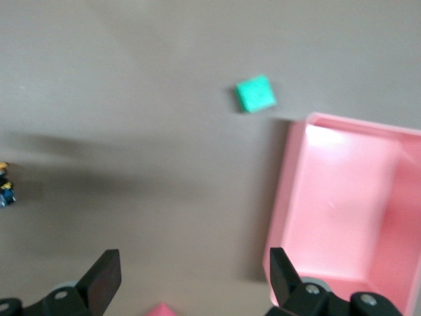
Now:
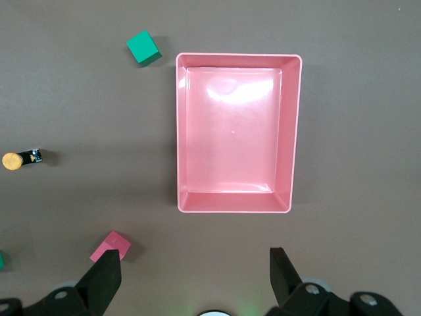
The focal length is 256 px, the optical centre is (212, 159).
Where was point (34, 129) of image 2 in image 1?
[90, 167]
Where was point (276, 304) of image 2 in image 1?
on the gripper
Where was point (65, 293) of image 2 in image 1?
on the gripper
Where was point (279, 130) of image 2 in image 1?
[386, 210]
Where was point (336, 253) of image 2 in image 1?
out of view
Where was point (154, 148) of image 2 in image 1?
[234, 211]
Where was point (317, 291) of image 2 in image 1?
on the gripper
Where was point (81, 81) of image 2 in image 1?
[162, 119]
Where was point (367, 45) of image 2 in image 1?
out of view
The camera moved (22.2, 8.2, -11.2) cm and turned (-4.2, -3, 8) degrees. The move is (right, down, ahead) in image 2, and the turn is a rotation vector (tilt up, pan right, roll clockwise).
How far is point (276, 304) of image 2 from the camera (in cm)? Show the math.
In image 1: it moves with the camera, so can't triangulate
Estimated depth ≈ 70.5 cm
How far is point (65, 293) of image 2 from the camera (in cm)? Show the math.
In image 1: it moves with the camera, so can't triangulate
Estimated depth ≈ 10.3 cm
